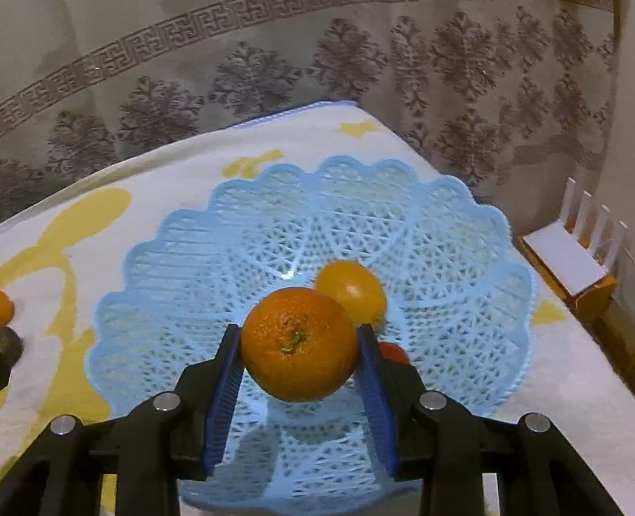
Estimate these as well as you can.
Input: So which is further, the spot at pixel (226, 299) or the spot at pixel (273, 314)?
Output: The spot at pixel (226, 299).
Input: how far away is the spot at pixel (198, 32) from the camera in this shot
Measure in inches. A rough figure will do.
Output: 16in.
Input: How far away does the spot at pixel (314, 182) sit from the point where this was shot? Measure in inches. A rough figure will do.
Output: 9in.
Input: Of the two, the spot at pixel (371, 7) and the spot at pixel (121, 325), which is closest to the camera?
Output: The spot at pixel (121, 325).
